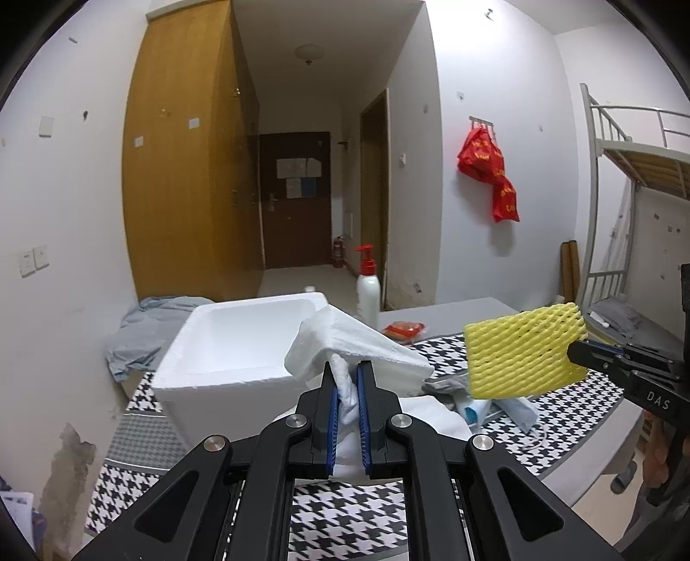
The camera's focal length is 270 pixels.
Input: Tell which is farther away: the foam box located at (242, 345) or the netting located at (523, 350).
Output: The foam box
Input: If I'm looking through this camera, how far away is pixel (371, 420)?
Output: 7.6 cm
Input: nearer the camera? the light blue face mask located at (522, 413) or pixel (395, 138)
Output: The light blue face mask located at (522, 413)
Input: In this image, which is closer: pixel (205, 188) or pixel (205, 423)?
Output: Pixel (205, 423)
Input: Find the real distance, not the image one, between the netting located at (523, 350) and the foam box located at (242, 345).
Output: 32.2 cm
